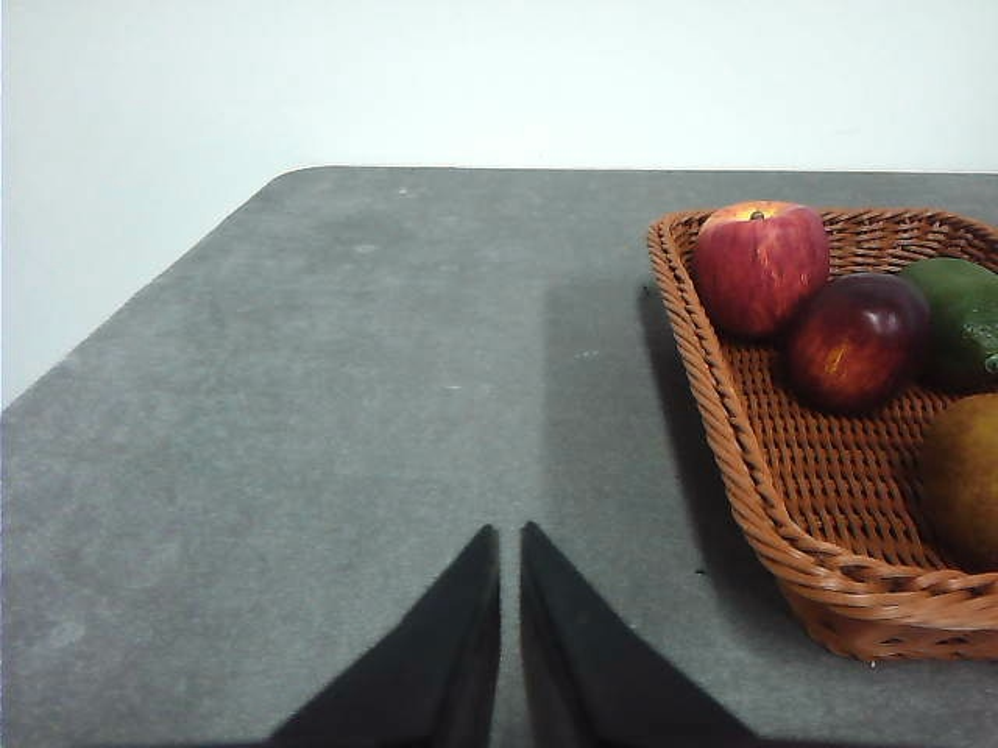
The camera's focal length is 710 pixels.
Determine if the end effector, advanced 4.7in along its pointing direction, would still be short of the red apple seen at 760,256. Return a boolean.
True
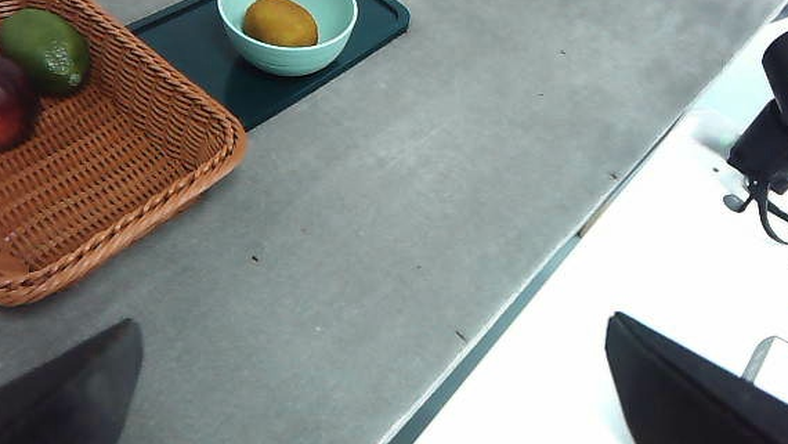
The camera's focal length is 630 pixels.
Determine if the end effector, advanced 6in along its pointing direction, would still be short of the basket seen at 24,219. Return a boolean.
True
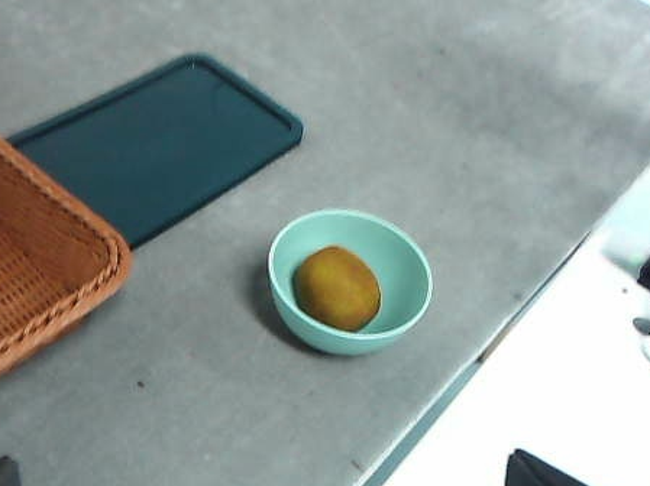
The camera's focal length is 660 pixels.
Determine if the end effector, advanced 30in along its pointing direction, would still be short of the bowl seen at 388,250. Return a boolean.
False
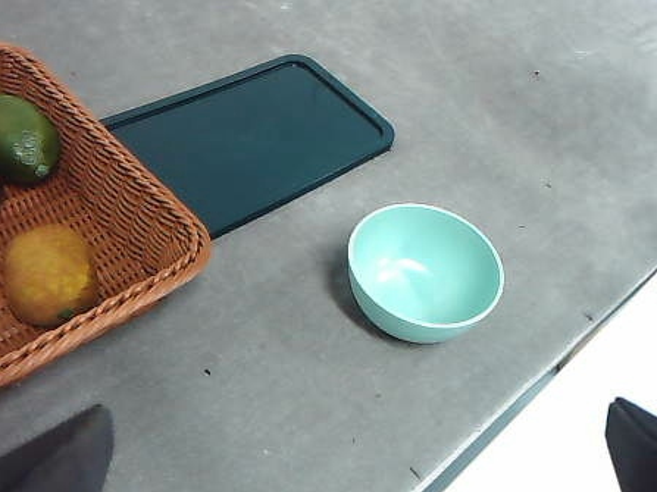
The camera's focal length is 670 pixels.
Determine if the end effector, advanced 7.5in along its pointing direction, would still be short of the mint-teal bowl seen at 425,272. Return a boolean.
True
